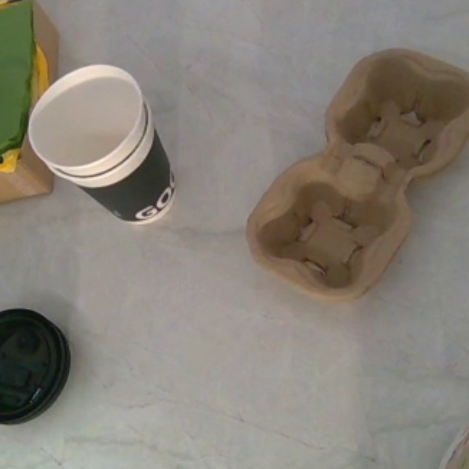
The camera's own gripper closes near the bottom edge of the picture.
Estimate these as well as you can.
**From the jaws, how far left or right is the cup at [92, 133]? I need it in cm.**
left by 9 centimeters

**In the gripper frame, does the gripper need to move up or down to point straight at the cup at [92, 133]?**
down

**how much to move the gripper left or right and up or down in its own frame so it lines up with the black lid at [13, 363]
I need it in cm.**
left by 16 centimeters; down by 22 centimeters

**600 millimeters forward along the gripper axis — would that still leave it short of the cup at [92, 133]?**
nope

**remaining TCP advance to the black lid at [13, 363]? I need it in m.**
0.30 meters

